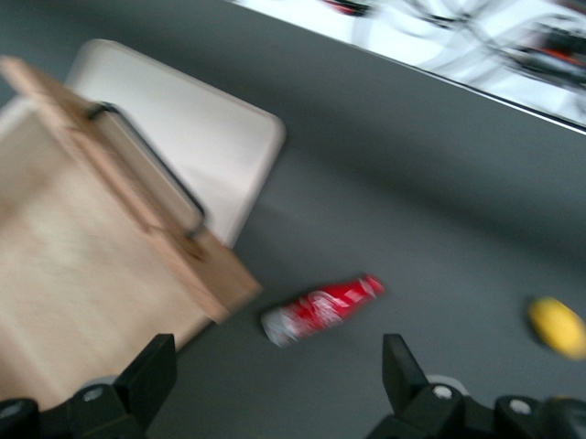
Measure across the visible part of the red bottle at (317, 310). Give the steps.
Real size ≈ 19.4 cm
Edges: (267, 334), (380, 282)
Size in pixels = √((380 - 267)² + (334 - 282)²) = 124 px
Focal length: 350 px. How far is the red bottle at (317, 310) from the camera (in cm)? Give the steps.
Depth = focal length × real size / size in pixels = 350 × 19.4 / 124 = 54.8 cm
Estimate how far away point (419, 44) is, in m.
0.57
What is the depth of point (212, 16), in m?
0.60
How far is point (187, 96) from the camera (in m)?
0.60
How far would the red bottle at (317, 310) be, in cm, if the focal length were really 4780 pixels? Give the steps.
Depth = focal length × real size / size in pixels = 4780 × 19.4 / 124 = 747.8 cm
